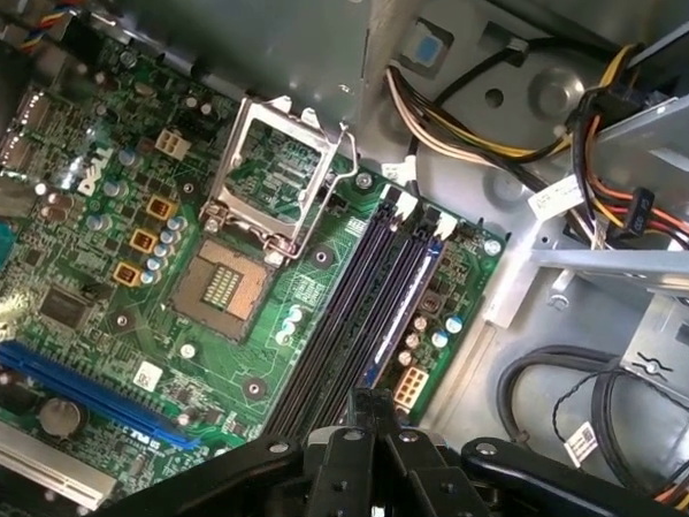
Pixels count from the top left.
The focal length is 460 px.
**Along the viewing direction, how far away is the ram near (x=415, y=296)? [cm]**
around 19.8cm

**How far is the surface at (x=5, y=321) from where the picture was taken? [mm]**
around 228mm

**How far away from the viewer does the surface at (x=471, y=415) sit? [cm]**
around 24.7cm

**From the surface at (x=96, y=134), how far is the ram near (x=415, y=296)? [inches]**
around 7.0in

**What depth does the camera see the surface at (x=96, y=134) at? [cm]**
around 22.7cm

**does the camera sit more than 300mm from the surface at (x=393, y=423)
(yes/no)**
no

